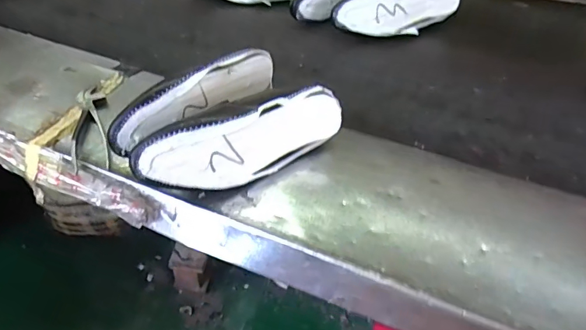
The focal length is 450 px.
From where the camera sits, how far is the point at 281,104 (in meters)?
0.553

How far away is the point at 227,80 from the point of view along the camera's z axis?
0.615 m

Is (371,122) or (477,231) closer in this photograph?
(477,231)

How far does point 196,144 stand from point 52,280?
959 mm

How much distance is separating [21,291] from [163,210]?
910mm

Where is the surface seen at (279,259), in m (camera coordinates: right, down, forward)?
(-0.017, 0.106, 0.502)

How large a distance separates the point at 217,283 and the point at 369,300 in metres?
0.832

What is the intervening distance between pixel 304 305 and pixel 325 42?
2.219 feet

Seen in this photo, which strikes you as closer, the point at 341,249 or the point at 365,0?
the point at 341,249

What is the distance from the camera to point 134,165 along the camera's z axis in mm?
505

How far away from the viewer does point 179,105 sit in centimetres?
56.7

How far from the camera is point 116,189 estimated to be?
563 millimetres

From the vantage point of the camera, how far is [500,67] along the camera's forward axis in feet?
2.845

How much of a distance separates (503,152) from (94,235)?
3.602ft

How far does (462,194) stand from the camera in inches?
22.58

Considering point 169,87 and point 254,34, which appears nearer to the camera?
point 169,87

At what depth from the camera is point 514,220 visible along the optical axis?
54.6 centimetres

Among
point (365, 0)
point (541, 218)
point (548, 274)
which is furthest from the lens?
point (365, 0)

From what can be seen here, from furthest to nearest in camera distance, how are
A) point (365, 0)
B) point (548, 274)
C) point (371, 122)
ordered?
point (365, 0)
point (371, 122)
point (548, 274)

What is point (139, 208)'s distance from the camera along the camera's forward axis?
551 millimetres

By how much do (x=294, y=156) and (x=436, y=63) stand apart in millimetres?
438

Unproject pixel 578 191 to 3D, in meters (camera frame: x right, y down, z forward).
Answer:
(0.381, 0.037, 0.655)

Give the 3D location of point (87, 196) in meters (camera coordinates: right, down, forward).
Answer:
(-0.282, 0.042, 0.588)
